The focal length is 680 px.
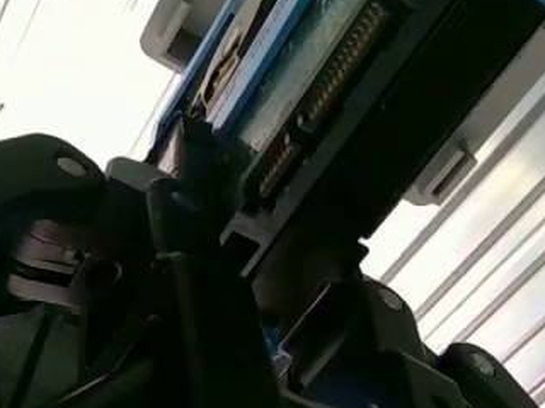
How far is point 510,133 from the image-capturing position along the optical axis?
428 millimetres

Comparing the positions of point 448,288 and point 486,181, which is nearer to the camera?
point 486,181

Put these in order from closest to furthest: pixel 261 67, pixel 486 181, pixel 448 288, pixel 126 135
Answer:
pixel 261 67
pixel 126 135
pixel 486 181
pixel 448 288

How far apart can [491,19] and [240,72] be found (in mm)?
77

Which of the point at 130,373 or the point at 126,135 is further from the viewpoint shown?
the point at 126,135

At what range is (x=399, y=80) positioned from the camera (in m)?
0.106

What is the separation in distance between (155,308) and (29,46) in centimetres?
33.9

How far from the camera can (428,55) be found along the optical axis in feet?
0.340

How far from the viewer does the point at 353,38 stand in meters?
0.109

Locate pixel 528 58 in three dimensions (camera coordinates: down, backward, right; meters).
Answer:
(-0.081, -0.395, 0.142)

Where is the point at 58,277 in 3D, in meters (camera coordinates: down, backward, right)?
(0.012, -0.106, -0.034)

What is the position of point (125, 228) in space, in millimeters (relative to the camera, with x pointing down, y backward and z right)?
(4, -113, -25)

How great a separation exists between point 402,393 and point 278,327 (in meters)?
0.036

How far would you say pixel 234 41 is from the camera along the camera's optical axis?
7.73 inches

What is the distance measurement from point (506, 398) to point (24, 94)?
0.358 meters

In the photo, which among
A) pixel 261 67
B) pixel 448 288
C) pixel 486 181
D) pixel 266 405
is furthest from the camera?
pixel 448 288

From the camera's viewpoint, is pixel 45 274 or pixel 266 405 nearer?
pixel 266 405

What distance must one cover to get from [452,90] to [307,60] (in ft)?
0.101

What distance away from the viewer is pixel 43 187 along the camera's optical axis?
0.324ft

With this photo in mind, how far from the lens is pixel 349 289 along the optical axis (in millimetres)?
125

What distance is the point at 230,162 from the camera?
0.139 meters

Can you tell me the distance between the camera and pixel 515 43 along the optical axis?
0.102m

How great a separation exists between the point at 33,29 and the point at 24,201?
321 mm
